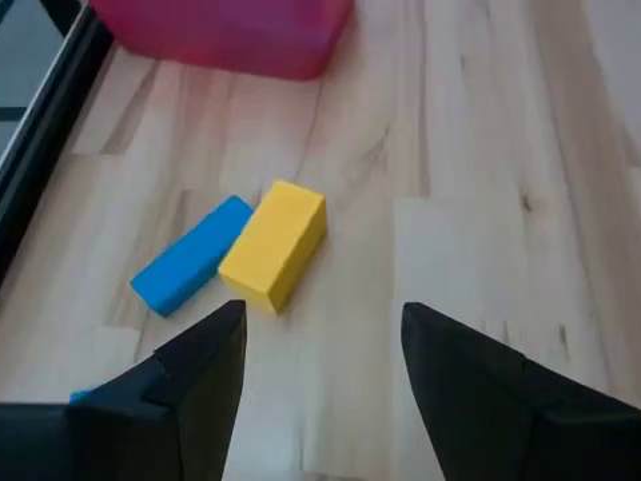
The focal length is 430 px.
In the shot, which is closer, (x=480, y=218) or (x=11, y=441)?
(x=11, y=441)

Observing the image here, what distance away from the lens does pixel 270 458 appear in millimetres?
197

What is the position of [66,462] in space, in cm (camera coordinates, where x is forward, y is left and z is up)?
(3.4, 2.1, -1.9)

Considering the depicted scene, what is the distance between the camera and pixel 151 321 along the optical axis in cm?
23.1

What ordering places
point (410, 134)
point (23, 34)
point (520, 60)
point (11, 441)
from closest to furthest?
1. point (11, 441)
2. point (410, 134)
3. point (520, 60)
4. point (23, 34)

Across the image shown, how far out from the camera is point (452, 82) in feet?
0.986

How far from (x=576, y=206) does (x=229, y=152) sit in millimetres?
209

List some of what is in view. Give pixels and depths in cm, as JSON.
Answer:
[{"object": "red bin", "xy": [223, 31], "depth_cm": 28.6}, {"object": "yellow block", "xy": [273, 246], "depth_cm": 21.6}, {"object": "blue block", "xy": [194, 254], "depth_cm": 23.1}]

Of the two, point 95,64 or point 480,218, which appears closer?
point 480,218

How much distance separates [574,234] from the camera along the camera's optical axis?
0.243 metres

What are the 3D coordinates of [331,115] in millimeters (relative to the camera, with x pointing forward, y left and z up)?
(293, -7, 84)

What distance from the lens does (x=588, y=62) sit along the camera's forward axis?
30.2 cm

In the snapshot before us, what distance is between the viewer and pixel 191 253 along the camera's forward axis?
0.231 metres

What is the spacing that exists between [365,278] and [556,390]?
17.2 centimetres

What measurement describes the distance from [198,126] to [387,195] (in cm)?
14.0

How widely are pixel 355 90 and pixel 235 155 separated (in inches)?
3.77

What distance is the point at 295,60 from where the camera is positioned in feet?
0.965

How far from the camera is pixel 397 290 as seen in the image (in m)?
0.233
